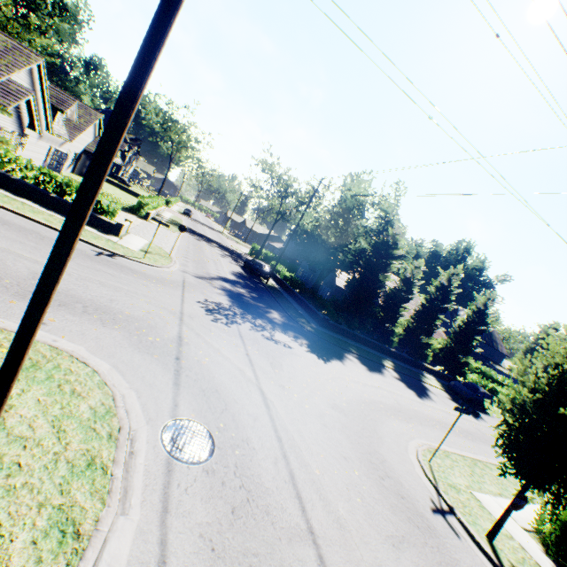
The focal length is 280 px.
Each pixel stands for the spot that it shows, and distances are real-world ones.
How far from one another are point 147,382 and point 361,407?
8.72m

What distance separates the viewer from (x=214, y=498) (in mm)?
4855

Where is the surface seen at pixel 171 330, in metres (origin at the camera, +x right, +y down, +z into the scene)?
(-3.80, 1.61, 9.61)

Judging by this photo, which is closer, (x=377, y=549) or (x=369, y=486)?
(x=377, y=549)

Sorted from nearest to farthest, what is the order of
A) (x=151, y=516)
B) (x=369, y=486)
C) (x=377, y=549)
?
1. (x=151, y=516)
2. (x=377, y=549)
3. (x=369, y=486)

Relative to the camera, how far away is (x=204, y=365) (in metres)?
8.62

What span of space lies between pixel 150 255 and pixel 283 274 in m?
19.9

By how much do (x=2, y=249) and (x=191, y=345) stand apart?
6.69m

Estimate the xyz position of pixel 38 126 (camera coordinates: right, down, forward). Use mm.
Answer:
(-17538, -11258, 20297)

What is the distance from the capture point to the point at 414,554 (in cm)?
593

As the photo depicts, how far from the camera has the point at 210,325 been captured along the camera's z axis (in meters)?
11.8

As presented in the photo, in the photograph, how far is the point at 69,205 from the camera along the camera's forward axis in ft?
51.9

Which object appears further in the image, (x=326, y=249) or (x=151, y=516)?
(x=326, y=249)

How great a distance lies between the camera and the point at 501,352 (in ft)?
209

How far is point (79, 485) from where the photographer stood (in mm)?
3904

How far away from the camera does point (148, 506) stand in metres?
4.22

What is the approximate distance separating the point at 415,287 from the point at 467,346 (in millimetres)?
10828

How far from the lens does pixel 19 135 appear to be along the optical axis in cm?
2164

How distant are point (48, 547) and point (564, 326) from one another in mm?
10954

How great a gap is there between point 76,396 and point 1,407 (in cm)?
147

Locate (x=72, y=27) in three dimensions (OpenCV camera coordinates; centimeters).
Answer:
(-4437, -5386, 5953)

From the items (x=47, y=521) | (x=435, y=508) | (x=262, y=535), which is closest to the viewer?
(x=47, y=521)
